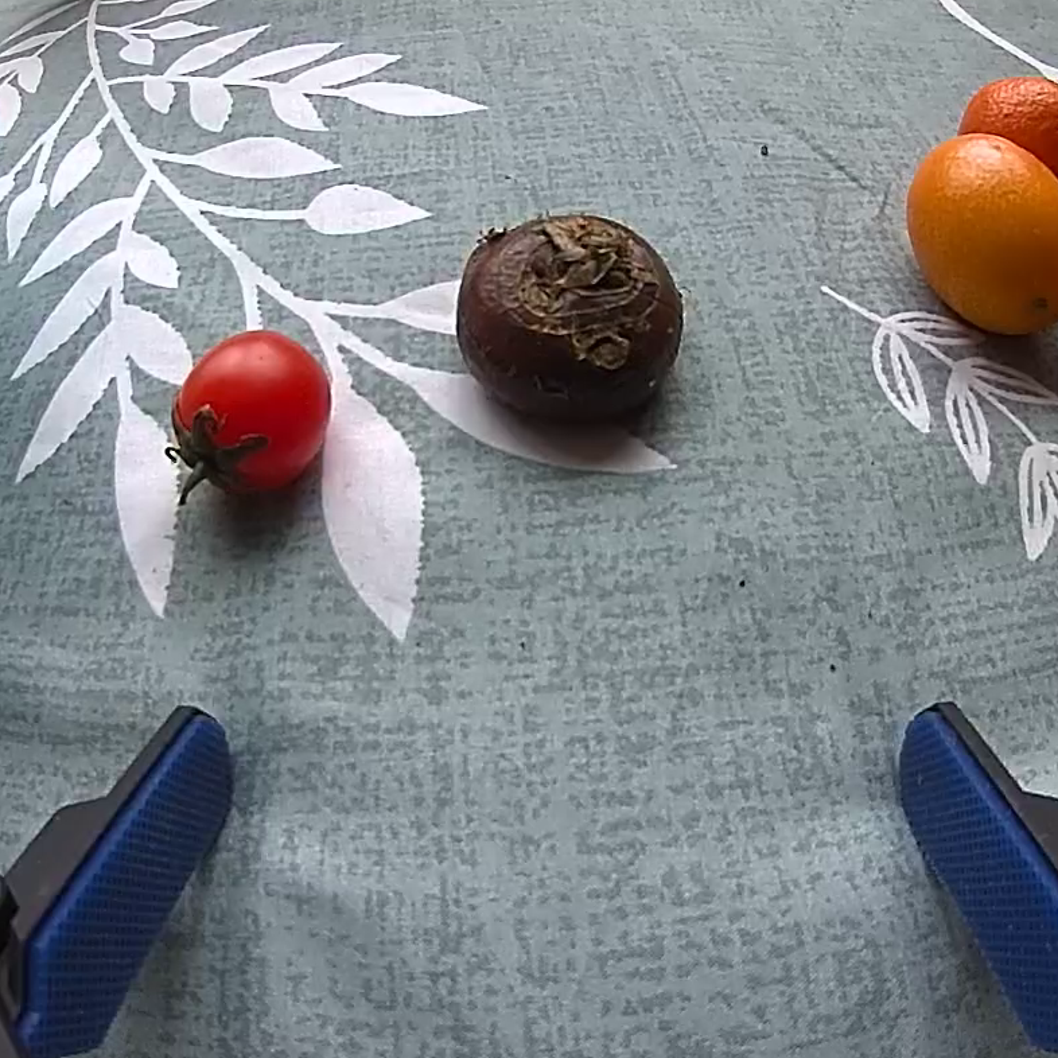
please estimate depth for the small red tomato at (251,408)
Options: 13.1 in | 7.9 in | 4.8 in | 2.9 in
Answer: 4.8 in
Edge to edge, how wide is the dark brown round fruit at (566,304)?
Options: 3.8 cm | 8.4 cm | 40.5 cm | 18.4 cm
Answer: 3.8 cm
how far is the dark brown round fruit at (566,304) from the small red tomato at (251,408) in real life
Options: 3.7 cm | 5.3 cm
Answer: 5.3 cm
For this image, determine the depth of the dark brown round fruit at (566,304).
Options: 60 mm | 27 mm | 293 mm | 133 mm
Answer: 133 mm
